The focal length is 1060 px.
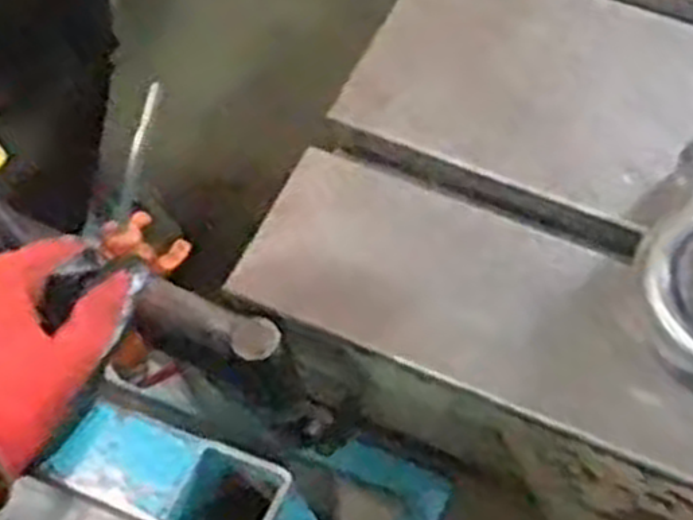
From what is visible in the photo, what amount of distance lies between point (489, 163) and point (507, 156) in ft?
0.04

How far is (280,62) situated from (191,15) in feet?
0.49

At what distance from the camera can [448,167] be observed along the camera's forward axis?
65.4cm

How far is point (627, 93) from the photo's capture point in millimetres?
645

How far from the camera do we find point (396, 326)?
0.59 meters

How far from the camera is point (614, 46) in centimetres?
66.0

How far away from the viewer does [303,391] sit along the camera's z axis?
26.54 inches

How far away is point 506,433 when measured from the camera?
611 mm

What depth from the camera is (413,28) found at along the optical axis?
0.68 meters

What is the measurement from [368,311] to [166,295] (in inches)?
4.74

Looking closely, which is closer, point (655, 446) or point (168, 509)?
point (168, 509)

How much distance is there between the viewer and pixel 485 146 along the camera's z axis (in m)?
0.64

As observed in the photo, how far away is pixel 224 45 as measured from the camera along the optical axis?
1.68m

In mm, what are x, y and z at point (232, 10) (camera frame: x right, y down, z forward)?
(-173, -386, 1673)

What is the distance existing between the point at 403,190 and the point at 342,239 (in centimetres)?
4.9

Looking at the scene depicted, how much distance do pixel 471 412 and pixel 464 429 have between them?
41mm

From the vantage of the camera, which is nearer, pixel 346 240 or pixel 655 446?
pixel 655 446

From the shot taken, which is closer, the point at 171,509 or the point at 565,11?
the point at 171,509

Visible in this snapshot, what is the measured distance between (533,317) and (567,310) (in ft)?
0.06

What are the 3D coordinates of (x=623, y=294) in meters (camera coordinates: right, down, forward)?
(0.156, 0.019, 0.585)

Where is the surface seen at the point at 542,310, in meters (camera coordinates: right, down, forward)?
(0.111, 0.029, 0.590)

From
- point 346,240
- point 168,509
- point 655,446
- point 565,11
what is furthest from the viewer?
point 565,11

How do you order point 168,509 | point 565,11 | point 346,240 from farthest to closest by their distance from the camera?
1. point 565,11
2. point 346,240
3. point 168,509
